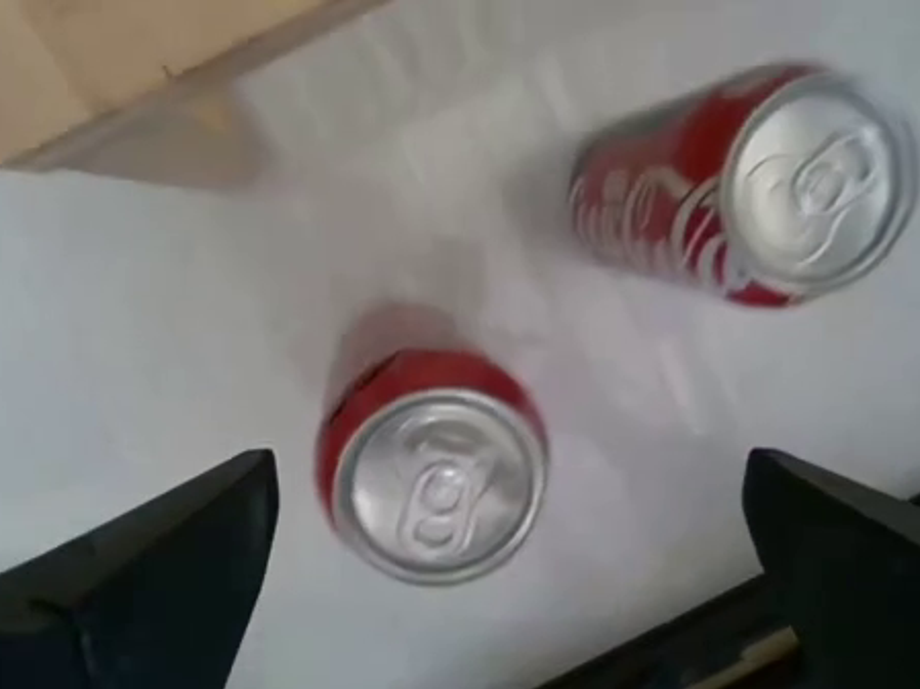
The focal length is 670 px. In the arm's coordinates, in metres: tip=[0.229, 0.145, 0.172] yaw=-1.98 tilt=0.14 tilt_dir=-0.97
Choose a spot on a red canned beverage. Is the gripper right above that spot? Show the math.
Red canned beverage: pixel (744, 187)
Going straight down, the gripper lands at: (487, 394)
Error right in the picture ≈ 0.065 m
Error up in the picture ≈ 0.048 m
Picture right, in the arm's axes = (cos(yaw), sin(yaw)) = (cos(-1.98), sin(-1.98)) = (-0.398, -0.917)
Picture up, in the arm's axes = (-sin(yaw), cos(yaw)) = (0.917, -0.398)
Move = error right * picture right + error up * picture up = 0.065 * (-0.398, -0.917) + 0.048 * (0.917, -0.398) = (0.018, -0.079) m
Goal = tip + move = (0.229, 0.145) + (0.018, -0.079) = (0.247, 0.066) m
Length of the move = sqrt(0.018^2 + (-0.079)^2) = 0.081 m
Lined up (within 0.02 m)? 0.081 >= 0.02, so no
